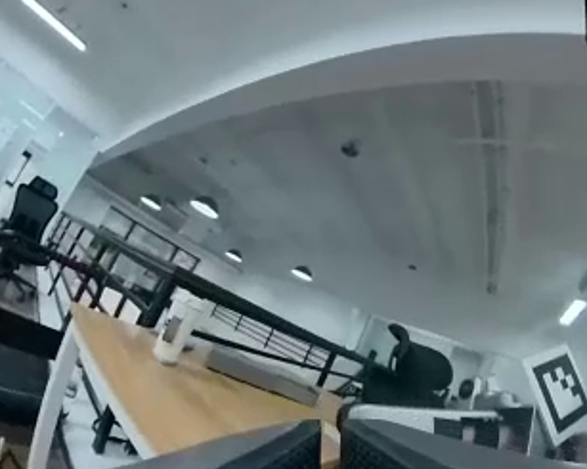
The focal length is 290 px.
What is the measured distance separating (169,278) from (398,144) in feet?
9.65

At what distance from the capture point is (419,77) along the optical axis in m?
1.15

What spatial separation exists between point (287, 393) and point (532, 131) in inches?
115.33

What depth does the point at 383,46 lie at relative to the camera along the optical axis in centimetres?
111.9

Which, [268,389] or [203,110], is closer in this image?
[268,389]

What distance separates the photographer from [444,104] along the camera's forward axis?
2.47 metres

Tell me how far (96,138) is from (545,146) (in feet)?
20.47

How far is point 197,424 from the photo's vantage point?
445 mm

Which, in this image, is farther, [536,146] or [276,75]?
[536,146]

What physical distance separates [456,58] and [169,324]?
137.1cm

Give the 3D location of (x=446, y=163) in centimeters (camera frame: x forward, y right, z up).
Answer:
(304.8, 172.5, 85.5)

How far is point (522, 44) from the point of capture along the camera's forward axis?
2.540ft

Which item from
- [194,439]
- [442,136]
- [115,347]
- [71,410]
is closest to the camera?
[194,439]

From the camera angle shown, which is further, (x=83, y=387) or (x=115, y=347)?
(x=83, y=387)

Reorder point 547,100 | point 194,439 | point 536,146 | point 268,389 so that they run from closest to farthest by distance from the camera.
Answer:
point 194,439 → point 268,389 → point 547,100 → point 536,146

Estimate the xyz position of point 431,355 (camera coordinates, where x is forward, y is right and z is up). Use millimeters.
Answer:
(864, 470, -407)

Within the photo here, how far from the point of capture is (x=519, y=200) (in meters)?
2.83

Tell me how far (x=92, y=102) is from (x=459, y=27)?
547.4cm

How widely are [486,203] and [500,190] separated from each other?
32.8 cm

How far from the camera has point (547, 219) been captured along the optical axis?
9.061 feet

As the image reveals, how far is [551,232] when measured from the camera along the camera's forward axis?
2.87 meters

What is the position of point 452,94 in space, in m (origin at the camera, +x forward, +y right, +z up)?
(2.337, 1.405, 1.323)

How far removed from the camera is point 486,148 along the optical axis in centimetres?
257.4
